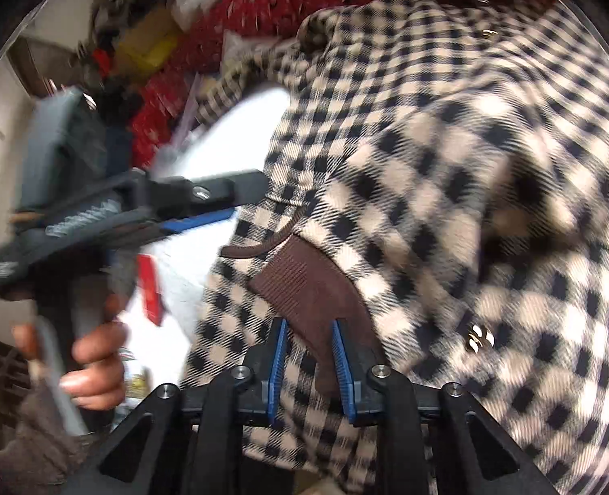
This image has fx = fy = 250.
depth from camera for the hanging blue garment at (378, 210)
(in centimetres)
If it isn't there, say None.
None
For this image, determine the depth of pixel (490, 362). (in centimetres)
9.5
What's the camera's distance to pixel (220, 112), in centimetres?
39.2
